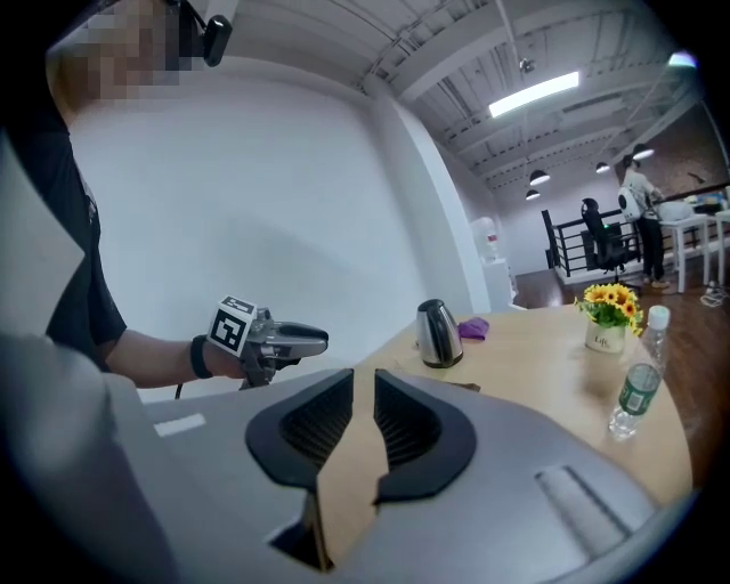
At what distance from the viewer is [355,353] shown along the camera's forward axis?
0.77 m

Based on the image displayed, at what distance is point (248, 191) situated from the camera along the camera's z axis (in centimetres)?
56.5

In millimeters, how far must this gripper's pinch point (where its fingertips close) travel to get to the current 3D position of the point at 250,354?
217

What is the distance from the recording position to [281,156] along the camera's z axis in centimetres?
66.1

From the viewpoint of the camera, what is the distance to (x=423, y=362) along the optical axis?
58.1 centimetres

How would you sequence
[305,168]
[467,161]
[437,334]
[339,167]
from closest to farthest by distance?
[437,334] < [305,168] < [339,167] < [467,161]

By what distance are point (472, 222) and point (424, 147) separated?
2.907 ft

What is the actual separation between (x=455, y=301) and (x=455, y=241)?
43.2 cm

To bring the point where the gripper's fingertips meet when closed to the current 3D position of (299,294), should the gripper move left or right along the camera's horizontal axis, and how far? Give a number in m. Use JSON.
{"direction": "left", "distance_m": 0.258}

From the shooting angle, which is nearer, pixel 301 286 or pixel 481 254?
pixel 301 286

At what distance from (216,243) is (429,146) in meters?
1.69

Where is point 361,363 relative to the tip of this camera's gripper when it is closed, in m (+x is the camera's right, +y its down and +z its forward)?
(-0.017, 0.291, 0.647)

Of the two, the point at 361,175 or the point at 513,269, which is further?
the point at 513,269

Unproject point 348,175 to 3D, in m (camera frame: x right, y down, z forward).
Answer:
(-0.104, -0.664, 0.903)

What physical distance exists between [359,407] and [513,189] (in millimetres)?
6150

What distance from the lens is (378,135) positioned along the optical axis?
1.16m

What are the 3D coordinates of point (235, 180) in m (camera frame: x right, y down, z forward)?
(-0.531, -0.437, 0.534)

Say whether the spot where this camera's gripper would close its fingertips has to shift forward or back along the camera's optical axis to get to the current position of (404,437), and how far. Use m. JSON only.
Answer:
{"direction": "back", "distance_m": 0.036}

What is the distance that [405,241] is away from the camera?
112.9 cm

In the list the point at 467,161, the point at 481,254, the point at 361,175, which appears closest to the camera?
the point at 361,175

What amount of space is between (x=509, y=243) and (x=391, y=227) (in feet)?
16.60

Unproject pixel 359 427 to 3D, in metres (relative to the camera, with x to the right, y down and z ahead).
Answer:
(-0.017, 0.375, 0.392)

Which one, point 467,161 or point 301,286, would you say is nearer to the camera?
point 301,286

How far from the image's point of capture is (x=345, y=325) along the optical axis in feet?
2.50

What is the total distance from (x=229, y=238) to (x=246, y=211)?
0.13 meters

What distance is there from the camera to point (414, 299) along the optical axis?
109.5cm

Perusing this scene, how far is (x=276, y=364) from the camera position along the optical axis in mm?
275
